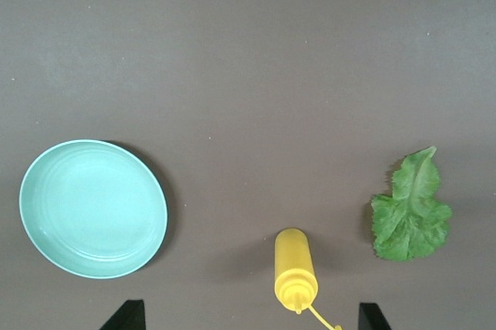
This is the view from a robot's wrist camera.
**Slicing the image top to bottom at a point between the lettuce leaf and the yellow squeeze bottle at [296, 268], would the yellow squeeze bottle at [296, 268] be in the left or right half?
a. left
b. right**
a. left

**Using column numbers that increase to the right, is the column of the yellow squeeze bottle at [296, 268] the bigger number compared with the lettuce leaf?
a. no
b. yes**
a. no

